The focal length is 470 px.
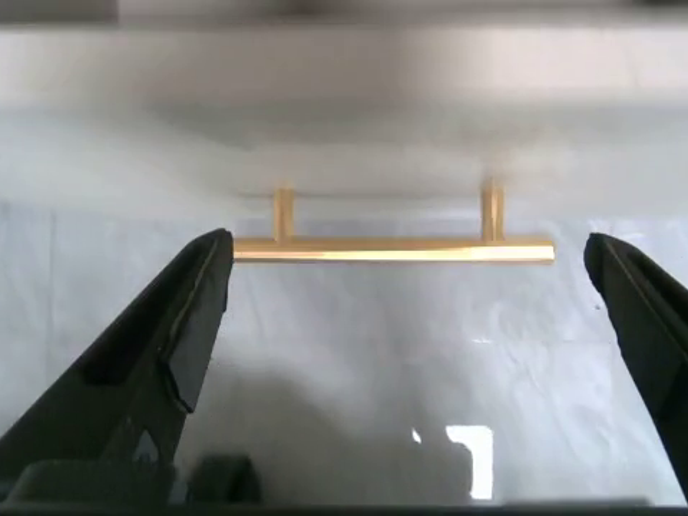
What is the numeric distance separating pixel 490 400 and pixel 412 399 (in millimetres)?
49

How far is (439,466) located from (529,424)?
0.061m

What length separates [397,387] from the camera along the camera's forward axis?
0.288m

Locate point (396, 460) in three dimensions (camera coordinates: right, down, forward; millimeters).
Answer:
(33, 127, 288)

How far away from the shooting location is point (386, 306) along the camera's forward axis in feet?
0.947

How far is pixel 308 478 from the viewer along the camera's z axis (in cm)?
29.6

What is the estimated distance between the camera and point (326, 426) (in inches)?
11.54

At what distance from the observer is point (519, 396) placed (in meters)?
0.279

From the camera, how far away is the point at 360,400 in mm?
291

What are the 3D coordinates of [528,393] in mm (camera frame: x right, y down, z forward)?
(114, 84, 279)

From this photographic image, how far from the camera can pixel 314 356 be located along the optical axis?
11.54 inches

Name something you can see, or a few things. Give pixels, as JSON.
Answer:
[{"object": "brass handle", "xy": [350, 251]}]

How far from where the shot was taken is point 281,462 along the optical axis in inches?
11.72

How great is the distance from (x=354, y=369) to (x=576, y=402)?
13.8 cm

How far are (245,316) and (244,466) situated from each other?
0.317ft
